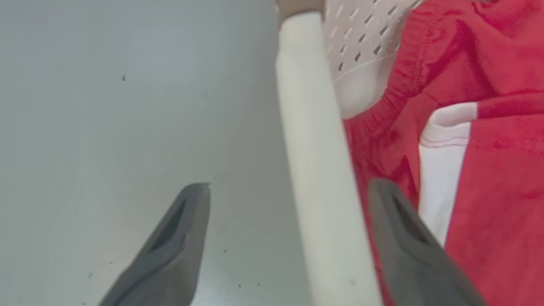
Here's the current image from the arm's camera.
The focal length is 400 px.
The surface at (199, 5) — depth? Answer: 20.8 centimeters
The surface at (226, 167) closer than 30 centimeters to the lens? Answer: yes
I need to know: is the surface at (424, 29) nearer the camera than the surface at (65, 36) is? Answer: yes
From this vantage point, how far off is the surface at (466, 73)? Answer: 15.8 centimeters
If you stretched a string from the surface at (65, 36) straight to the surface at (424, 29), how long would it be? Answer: 17.8 centimeters
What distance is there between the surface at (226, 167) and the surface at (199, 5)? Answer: 8.6 centimeters
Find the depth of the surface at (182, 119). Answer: 20.6 centimeters
